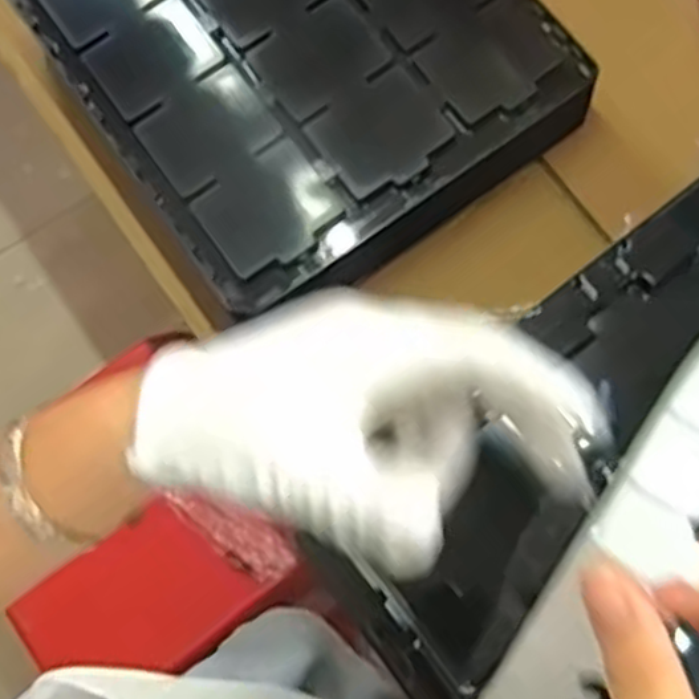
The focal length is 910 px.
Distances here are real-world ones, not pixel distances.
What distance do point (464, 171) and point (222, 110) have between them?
0.658 ft

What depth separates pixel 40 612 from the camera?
0.918 m

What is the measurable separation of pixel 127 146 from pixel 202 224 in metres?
0.095

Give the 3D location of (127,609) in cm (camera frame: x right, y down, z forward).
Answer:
(-21.4, 25.3, 93.4)

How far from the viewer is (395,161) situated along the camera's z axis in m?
0.698

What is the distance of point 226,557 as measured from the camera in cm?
94.1

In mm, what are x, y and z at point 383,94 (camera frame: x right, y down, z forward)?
(29, -203, 716)

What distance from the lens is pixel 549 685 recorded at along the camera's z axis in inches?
11.19

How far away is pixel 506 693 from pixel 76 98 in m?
0.624

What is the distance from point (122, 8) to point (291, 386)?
56.3 cm

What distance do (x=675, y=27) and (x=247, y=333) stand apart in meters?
0.667

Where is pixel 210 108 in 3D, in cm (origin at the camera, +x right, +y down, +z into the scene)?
(-10.9, -19.4, 73.1)

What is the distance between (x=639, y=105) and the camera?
821 millimetres

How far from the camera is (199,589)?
93.7 centimetres

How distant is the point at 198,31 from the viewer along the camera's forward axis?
75.2 cm

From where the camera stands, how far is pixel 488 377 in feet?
0.969

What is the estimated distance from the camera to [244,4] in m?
0.751

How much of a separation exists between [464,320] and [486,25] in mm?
492
